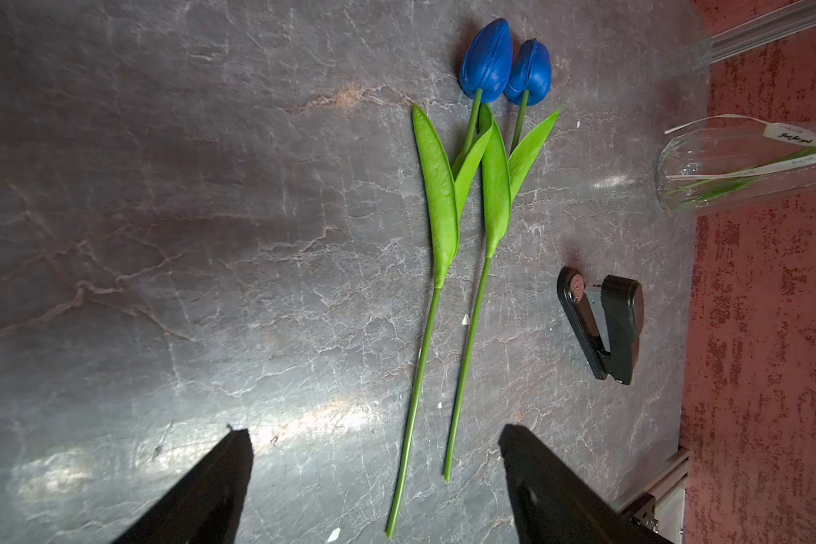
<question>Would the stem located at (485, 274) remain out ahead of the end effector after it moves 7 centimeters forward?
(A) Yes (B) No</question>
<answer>A</answer>
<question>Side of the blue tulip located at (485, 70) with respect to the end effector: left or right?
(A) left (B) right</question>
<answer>B</answer>
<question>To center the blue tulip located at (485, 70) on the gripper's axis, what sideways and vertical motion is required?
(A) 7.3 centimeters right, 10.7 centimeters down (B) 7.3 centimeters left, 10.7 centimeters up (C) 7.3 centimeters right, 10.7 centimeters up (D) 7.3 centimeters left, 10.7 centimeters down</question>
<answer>C</answer>
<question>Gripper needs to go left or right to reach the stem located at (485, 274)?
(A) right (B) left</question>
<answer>A</answer>
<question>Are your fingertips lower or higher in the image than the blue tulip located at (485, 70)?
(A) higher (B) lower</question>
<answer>B</answer>
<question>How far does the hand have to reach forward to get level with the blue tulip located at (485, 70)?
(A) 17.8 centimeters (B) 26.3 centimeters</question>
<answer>A</answer>
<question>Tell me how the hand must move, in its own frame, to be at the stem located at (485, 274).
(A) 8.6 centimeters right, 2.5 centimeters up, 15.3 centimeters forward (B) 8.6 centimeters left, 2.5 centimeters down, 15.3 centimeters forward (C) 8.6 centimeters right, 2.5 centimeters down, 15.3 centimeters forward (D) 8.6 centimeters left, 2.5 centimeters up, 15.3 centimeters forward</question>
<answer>C</answer>
